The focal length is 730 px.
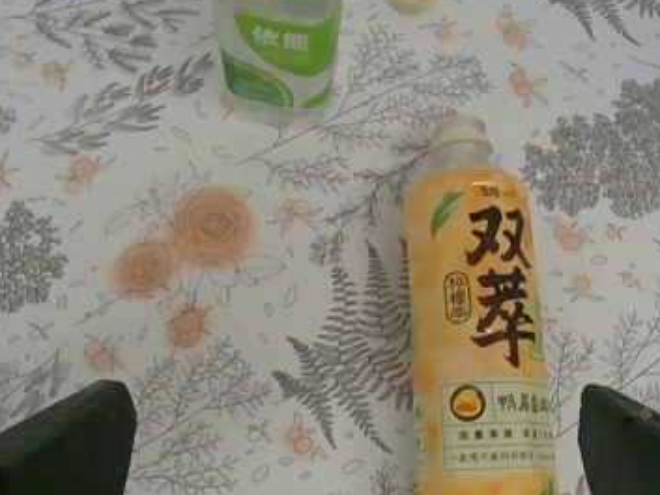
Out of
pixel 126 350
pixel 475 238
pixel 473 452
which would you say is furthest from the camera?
pixel 126 350

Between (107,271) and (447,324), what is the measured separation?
0.18 m

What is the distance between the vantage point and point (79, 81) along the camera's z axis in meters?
0.42

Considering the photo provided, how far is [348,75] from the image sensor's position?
431mm

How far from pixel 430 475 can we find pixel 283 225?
0.16m

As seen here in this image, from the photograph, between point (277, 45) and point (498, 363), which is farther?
point (277, 45)

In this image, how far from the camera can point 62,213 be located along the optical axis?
0.39 metres

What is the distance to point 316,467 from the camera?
35.5 centimetres

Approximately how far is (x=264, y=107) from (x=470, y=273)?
0.16 metres

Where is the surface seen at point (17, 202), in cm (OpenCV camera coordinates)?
(-16.6, -2.3, 39.5)

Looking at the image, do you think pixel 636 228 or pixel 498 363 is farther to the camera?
pixel 636 228

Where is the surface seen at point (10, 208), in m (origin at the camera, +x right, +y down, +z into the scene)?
(-0.169, -0.020, 0.394)

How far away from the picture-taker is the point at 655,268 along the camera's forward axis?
40.0cm

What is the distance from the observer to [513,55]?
17.39 inches

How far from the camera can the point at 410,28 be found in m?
0.44

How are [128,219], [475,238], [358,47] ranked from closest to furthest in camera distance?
1. [475,238]
2. [128,219]
3. [358,47]

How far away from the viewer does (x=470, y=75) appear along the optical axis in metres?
0.43

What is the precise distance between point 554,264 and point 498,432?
127 millimetres

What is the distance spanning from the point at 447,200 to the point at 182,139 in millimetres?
157

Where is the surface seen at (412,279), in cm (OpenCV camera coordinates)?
(3.9, 1.6, 35.0)

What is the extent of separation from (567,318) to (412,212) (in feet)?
0.35

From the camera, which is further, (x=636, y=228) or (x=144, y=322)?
(x=636, y=228)

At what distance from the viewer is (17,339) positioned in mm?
370
